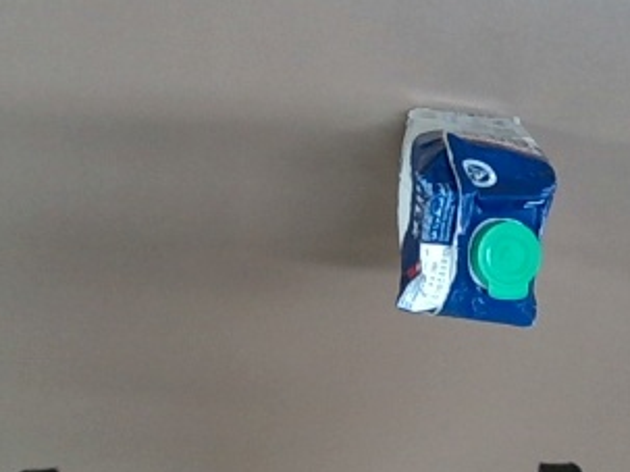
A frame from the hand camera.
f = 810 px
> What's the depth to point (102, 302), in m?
0.605 metres
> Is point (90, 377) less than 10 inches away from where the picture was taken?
no
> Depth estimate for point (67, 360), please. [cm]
62.1 centimetres
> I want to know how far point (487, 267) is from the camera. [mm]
359 millimetres
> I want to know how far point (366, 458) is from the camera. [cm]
61.5 centimetres
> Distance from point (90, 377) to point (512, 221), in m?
0.385 metres
